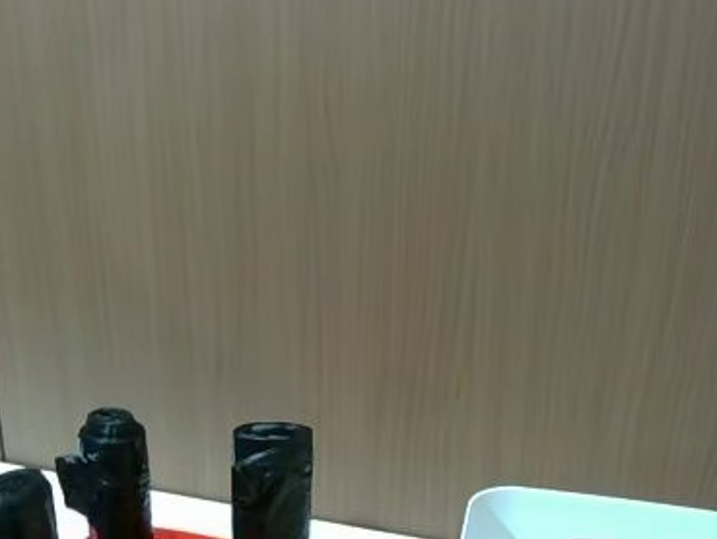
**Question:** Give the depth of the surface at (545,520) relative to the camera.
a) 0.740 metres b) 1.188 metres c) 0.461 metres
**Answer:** c)

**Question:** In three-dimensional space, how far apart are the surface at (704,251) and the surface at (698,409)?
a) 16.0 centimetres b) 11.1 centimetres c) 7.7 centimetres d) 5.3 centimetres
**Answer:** b)

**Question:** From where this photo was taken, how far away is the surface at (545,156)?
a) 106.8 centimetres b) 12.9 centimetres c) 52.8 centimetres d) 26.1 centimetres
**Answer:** c)

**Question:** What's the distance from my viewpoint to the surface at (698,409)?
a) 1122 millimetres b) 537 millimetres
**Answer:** b)

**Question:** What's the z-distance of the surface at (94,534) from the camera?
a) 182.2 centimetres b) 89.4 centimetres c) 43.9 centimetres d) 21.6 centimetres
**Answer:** c)

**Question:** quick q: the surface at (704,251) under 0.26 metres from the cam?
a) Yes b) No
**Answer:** b)

